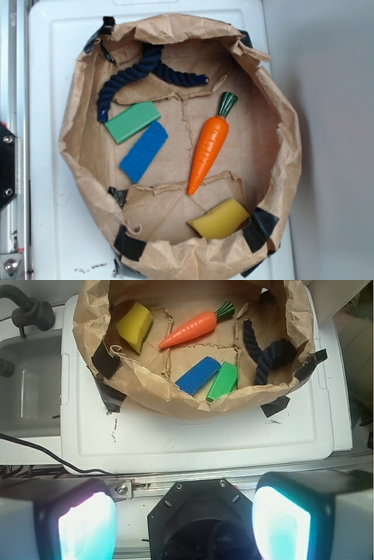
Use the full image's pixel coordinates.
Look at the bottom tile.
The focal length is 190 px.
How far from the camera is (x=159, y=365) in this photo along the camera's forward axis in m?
0.286

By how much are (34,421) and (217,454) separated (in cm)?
32.2

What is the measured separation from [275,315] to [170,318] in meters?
0.156

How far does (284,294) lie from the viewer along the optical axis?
0.193 meters

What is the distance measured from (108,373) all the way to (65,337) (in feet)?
0.625

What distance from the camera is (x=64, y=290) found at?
11.36 inches

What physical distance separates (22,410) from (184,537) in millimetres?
349

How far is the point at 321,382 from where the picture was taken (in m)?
0.279

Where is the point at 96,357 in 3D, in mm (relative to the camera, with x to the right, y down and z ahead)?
(-74, -60, 172)

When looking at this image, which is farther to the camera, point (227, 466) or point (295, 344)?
point (227, 466)

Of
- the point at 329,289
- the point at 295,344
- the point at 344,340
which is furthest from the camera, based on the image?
the point at 344,340

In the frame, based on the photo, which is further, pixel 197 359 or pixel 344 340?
pixel 344 340

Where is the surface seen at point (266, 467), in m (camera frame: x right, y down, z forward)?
(0.128, 0.063, 0.273)

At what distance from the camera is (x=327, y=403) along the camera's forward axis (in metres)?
0.276

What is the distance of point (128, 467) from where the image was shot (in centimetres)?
27.8

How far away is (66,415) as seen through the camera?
28.6 cm

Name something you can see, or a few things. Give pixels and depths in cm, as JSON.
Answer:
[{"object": "grey sink", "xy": [29, 380], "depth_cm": 33.3}]

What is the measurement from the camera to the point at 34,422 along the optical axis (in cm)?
33.1
